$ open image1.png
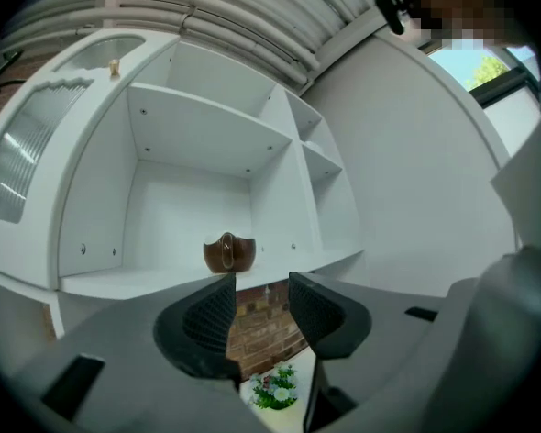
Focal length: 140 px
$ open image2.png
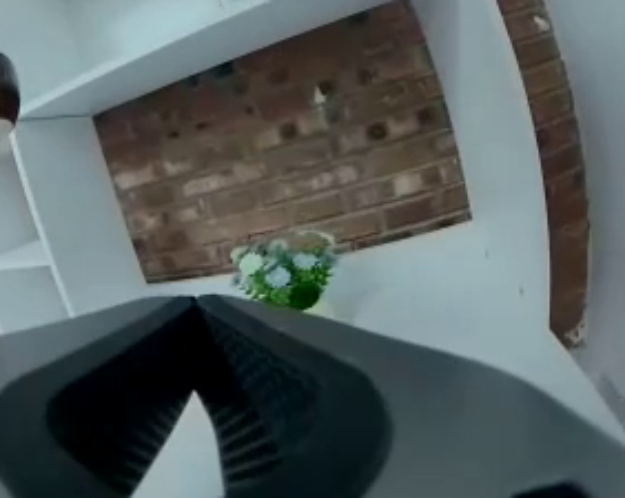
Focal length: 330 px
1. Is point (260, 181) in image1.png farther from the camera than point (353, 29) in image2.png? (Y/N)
N
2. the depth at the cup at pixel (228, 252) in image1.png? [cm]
21
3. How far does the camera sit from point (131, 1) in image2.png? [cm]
49
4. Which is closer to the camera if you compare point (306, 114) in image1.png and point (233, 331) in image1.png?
point (233, 331) in image1.png
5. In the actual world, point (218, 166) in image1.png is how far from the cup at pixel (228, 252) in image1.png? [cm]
32
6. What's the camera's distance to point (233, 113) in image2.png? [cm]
66
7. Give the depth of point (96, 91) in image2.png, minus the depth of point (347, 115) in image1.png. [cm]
-38
